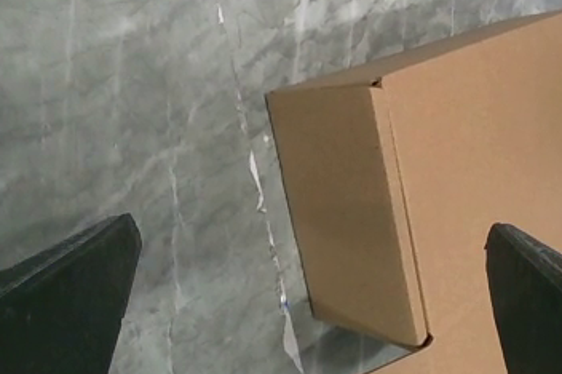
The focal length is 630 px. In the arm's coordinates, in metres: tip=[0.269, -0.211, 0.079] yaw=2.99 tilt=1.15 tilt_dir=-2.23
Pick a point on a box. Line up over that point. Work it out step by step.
Box: at (425, 146)
Spot straight below the gripper: (154, 220)
Gap right in the picture ~ 0.069 m
Gap up in the picture ~ 0.025 m
Picture right, in the arm's axes = (cos(yaw), sin(yaw)) = (cos(2.99), sin(2.99)) = (-0.989, 0.151)
Picture up, in the arm's axes = (-sin(yaw), cos(yaw)) = (-0.151, -0.989)
Move = gap right * picture right + gap up * picture up = 0.069 * (-0.989, 0.151) + 0.025 * (-0.151, -0.989) = (-0.072, -0.014) m
Target = tip + move = (0.269, -0.211) + (-0.072, -0.014) = (0.197, -0.225) m
Distance to move = sqrt((-0.072)**2 + (-0.014)**2) = 0.073 m
Lined up before moving (within 0.02 m)? 0.073 >= 0.02, so no
